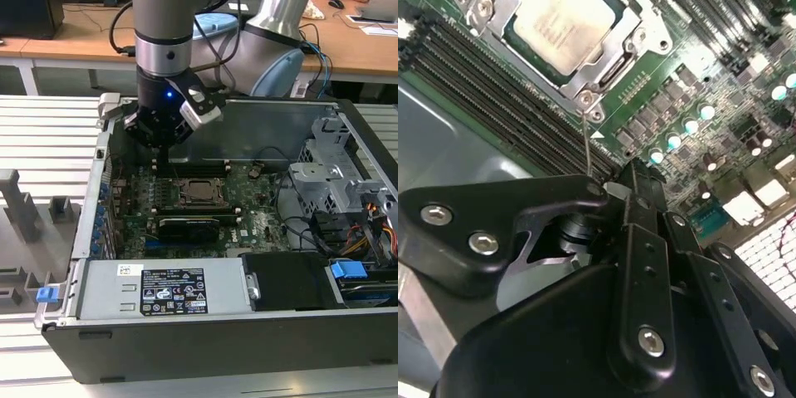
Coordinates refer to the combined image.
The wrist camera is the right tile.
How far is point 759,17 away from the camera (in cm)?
16.4

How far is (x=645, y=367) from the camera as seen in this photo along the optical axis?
0.06 m

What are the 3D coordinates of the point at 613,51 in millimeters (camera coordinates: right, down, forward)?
(9, -80, 177)

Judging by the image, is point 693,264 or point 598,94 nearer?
point 693,264

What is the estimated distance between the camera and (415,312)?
72 mm

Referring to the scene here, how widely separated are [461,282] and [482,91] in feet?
0.53

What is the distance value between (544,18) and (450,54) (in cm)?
6.1

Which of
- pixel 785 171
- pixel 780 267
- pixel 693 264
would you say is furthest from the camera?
pixel 785 171

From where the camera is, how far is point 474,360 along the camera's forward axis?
0.174 ft

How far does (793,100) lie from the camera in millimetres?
187

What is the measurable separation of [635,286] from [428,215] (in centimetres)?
4.7

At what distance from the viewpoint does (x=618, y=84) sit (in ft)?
0.63

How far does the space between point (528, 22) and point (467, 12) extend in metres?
0.03

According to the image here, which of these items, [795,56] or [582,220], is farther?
[795,56]

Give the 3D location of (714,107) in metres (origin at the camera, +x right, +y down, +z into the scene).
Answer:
(0.071, -0.056, 0.194)

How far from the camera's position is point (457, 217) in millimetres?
74

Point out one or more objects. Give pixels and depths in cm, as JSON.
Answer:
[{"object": "thin metal lever", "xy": [588, 149], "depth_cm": 21.2}]

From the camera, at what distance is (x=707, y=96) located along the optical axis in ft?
0.63
